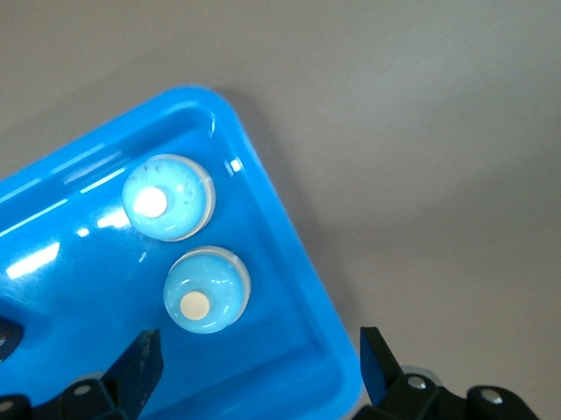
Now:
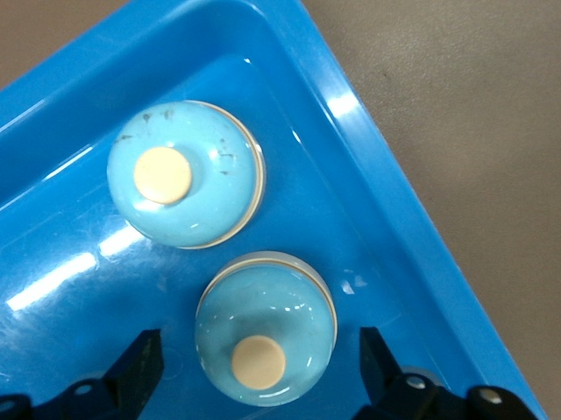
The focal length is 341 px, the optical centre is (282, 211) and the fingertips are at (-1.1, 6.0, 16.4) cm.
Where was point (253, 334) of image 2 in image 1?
[194, 290]
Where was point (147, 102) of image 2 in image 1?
[148, 151]
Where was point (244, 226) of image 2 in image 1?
[201, 229]
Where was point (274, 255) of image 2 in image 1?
[215, 248]
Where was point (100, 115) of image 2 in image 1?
[119, 157]
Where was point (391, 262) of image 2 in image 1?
[279, 259]
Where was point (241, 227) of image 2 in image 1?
[196, 230]
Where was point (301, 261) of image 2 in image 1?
[231, 253]
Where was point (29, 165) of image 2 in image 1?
[73, 184]
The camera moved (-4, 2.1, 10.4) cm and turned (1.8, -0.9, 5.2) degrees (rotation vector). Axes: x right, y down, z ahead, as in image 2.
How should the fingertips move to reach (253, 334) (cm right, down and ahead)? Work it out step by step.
In image 1: (194, 290)
Lens distortion: small
With the camera's turn undone = (194, 290) rotated by (-1.8, 0.9, -5.2) degrees = (207, 309)
Disparity in x = 207 - 253 = -46 px
Pixels from centre = 207 - 282 = -75 px
Depth = (focal length * move right - pixels from centre * move ahead) / disparity = (341 * (-4) - (-75) * 10.4) / (-46) = (-1364 - (-780)) / (-46) = -584 / (-46) = 12.7 cm
Right of the camera = (x - centre x) * depth / focal length = (253 - 282) * 12.7 / 341 = -1.1 cm
Down from the camera = (y - centre y) * depth / focal length = (334 - 211) * 12.7 / 341 = 4.6 cm
From the fingertips = (right, down, depth) - fingertips = (-1.1, 4.6, 12.7) - (-1.1, 6.0, 16.4) = (0.0, -1.4, -3.7) cm
Between the fingers? no
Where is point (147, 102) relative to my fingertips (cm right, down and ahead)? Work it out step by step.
In image 1: (148, 151)
Lens distortion: small
With the camera's turn undone = (148, 151) rotated by (-1.8, 0.9, -5.2) degrees = (150, 174)
Disparity in y = 174 - 102 = 72 px
Pixels from centre = 174 - 211 = -37 px
Depth = (focal length * move down - pixels from centre * move ahead) / disparity = (341 * 2.1 - (-37) * 10.4) / 72 = (716.1 - (-384.8)) / 72 = 1100.9 / 72 = 15.3 cm
Right of the camera = (x - centre x) * depth / focal length = (147 - 282) * 15.3 / 341 = -6.1 cm
Down from the camera = (y - centre y) * depth / focal length = (102 - 211) * 15.3 / 341 = -4.9 cm
From the fingertips = (right, down, depth) - fingertips = (-6.1, -4.9, 15.3) - (-1.1, 6.0, 16.4) = (-5.0, -10.9, -1.1) cm
Between the fingers? no
